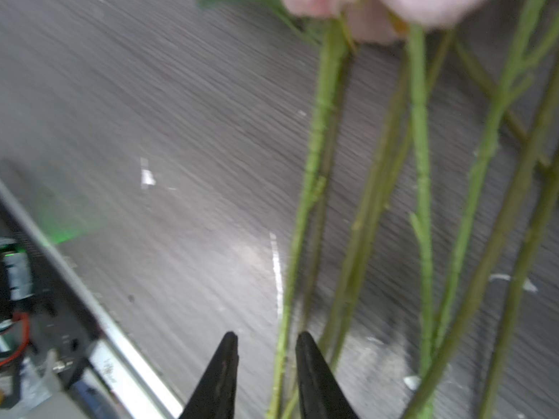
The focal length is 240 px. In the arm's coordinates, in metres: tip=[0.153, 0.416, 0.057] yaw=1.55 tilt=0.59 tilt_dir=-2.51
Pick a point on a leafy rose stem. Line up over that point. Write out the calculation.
Leafy rose stem: pixel (472, 61)
Where the gripper would land: (296, 301)
Offset right in the image ≈ 0.079 m
Offset up in the image ≈ 0.109 m
Image right, in the arm's axes = (cos(yaw), sin(yaw)) = (cos(1.55), sin(1.55)) = (0.021, 1.000)
Image up, in the arm's axes = (-sin(yaw), cos(yaw)) = (-1.000, 0.021)
Move = offset right × image right + offset up × image up = 0.079 × (0.021, 1.000) + 0.109 × (-1.000, 0.021) = (-0.107, 0.081) m
New position = tip + move = (0.153, 0.416) + (-0.107, 0.081) = (0.046, 0.497) m
Distance to move = √((-0.107)² + 0.081²) = 0.134 m
Lined up to begin with (within 0.02 m)? 0.134 ≥ 0.02, so no
